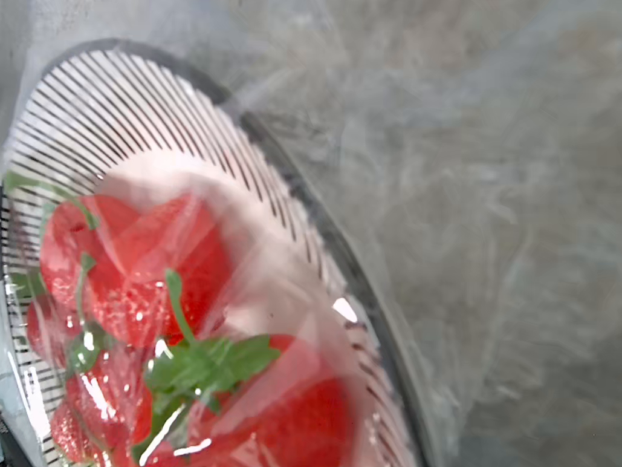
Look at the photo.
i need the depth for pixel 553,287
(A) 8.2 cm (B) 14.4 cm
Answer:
A
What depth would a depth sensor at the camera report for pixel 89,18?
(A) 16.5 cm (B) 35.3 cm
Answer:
A
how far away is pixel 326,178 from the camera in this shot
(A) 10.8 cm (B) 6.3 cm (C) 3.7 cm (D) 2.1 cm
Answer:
A
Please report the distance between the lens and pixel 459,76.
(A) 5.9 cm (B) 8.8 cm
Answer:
B
